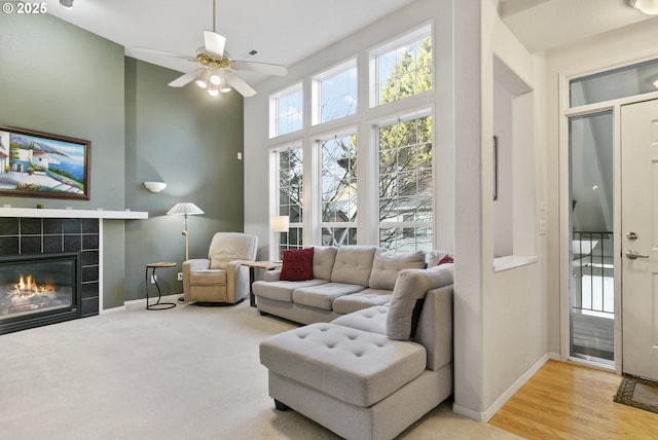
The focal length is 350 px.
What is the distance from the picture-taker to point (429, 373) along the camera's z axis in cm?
210

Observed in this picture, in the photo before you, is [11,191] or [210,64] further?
[11,191]

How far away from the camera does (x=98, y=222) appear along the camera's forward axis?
4691 mm

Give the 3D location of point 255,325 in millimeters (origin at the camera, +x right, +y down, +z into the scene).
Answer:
(-864, 1239, 4113)

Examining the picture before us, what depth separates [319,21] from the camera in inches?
175

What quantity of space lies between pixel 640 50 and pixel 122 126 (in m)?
5.80

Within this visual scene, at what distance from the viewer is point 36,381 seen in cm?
264

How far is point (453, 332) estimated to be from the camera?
2.24m

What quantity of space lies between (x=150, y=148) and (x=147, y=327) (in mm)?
2865

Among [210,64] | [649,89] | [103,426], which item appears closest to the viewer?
[103,426]

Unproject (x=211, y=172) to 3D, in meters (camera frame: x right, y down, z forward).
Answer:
(-2.12, -0.86, 6.29)

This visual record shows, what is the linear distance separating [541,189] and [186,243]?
5.03 meters

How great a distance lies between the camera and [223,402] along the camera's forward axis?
232cm

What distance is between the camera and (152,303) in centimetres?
531

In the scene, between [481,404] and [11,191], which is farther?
[11,191]

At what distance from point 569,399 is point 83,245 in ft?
17.6

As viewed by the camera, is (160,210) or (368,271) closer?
(368,271)

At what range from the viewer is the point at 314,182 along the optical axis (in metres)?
5.47

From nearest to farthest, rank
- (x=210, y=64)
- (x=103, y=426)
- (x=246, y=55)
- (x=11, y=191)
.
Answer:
(x=103, y=426) → (x=210, y=64) → (x=11, y=191) → (x=246, y=55)

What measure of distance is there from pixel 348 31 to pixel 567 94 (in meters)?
2.85

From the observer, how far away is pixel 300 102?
5883 millimetres

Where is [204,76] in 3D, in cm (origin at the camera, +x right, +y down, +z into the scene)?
(-125, -143, 349)

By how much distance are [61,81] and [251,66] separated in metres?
2.77
